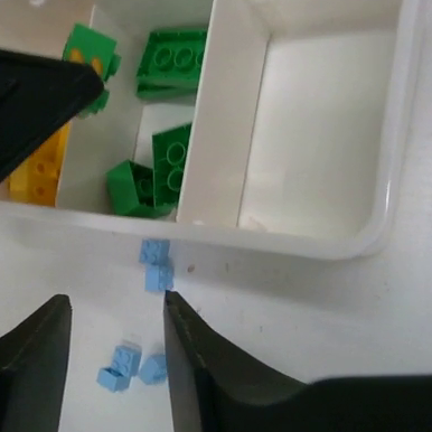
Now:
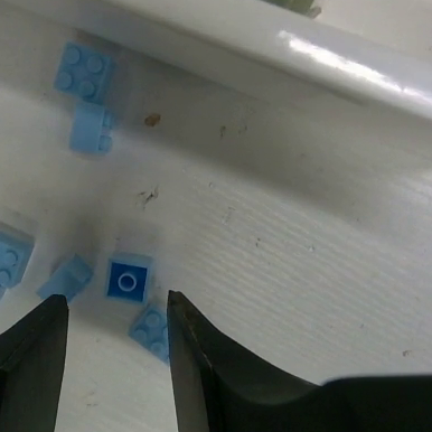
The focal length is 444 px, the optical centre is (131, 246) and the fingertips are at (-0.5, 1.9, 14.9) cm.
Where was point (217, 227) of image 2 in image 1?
[236, 324]
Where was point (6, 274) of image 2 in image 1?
[124, 368]
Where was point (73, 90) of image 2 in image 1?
[146, 261]
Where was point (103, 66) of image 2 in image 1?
[158, 247]
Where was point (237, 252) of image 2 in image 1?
[250, 337]
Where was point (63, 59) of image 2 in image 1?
[141, 248]
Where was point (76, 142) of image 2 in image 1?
[147, 286]
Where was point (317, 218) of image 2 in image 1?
[295, 308]
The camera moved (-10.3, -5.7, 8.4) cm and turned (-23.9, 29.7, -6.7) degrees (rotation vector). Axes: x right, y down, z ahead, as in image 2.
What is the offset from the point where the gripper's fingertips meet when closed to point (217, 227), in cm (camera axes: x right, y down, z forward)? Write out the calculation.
Same point in image 1: (236, 324)
Lens distortion: small
Without the rotation = (236, 324) rotated by (23.9, -29.7, 6.7) degrees = (-2, 129)
Parallax in x = -2 - 217 = -219 px
Pixels from centre = -2 - 131 = -133 px
Depth = (focal length × move right - pixels from centre × move ahead) / parallax = (444 × (-10.3) - (-133) × 8.4) / (-219) = (-4573.2 - (-1117.2)) / (-219) = -3456 / (-219) = 15.8 cm
Right of the camera = (x - centre x) × depth / focal length = (217 - 131) × 15.8 / 444 = 3.1 cm
Down from the camera = (y - centre y) × depth / focal length = (227 - 246) × 15.8 / 444 = -0.7 cm
From the fingertips = (right, down, depth) - fingertips = (3.1, -0.7, 15.8) - (-0.5, 1.9, 14.9) = (3.6, -2.6, 0.9) cm
Between the fingers? no
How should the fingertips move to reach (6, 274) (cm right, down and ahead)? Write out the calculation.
Same point in image 1: (124, 368)
Lens distortion: small
Without the rotation = (124, 368) rotated by (23.9, -29.7, 6.7) degrees = (-136, 162)
Parallax in x = -136 - 6 = -142 px
Pixels from centre = -136 - 131 = -267 px
Depth = (focal length × move right - pixels from centre × move ahead) / parallax = (444 × (-10.3) - (-267) × 8.4) / (-142) = (-4573.2 - (-2242.8)) / (-142) = -2330.4 / (-142) = 16.4 cm
Right of the camera = (x - centre x) × depth / focal length = (6 - 131) × 16.4 / 444 = -4.6 cm
Down from the camera = (y - centre y) × depth / focal length = (274 - 246) × 16.4 / 444 = 1.0 cm
From the fingertips = (right, down, depth) - fingertips = (-4.6, 1.0, 16.4) - (-0.5, 1.9, 14.9) = (-4.1, -0.9, 1.5) cm
Between the fingers? no
